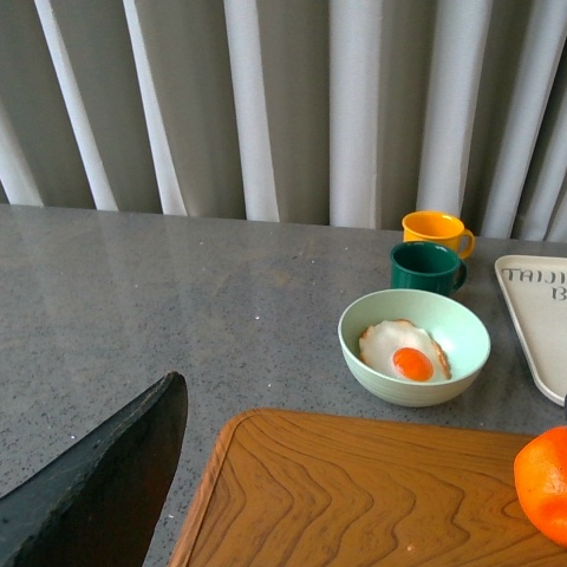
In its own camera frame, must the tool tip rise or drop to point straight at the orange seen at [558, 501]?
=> Down.
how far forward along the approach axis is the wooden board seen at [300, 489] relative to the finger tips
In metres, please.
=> 0.14 m.
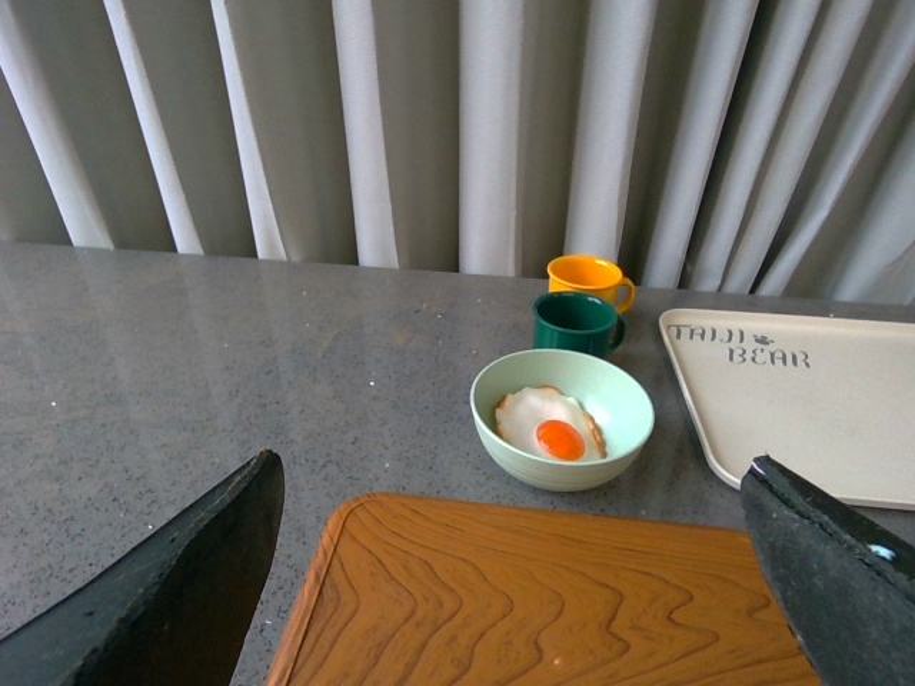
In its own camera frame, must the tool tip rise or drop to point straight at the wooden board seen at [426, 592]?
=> Down.
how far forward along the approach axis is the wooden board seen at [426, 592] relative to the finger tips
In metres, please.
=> 0.14 m.
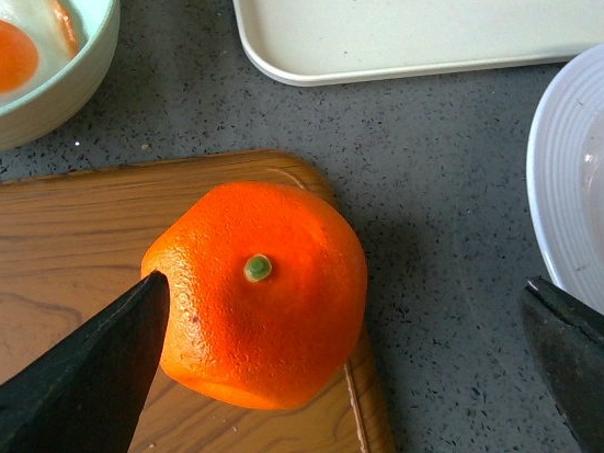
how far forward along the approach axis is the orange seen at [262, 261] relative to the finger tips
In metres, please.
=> 0.02 m.
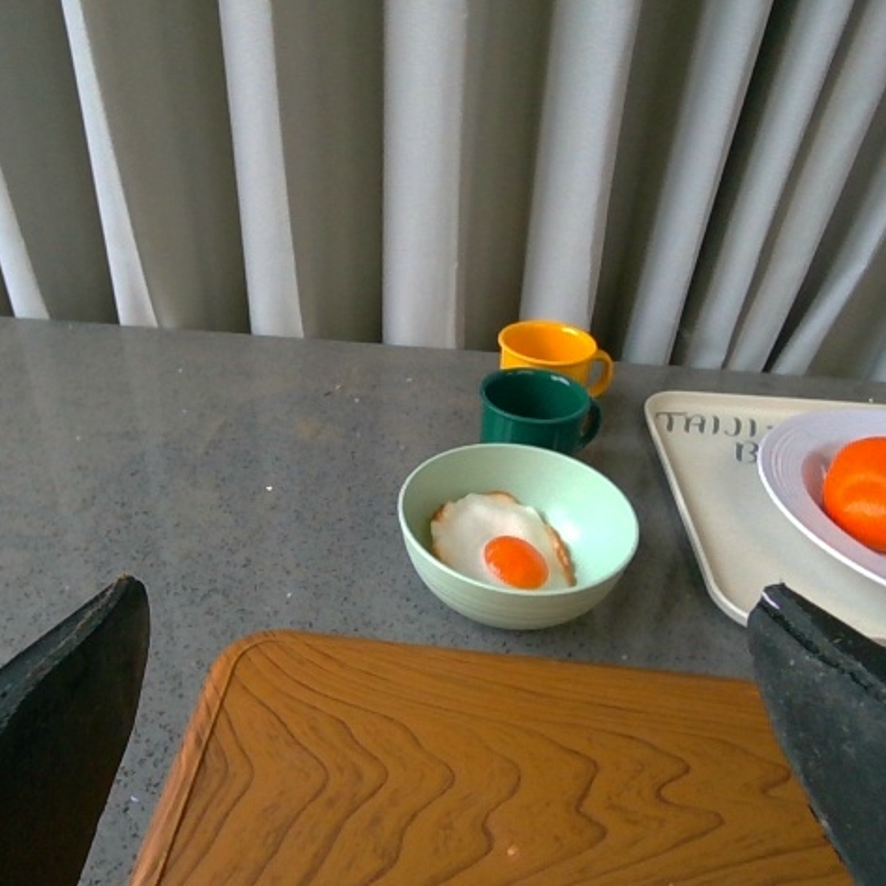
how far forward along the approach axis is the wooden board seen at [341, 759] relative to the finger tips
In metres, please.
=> 0.14 m.
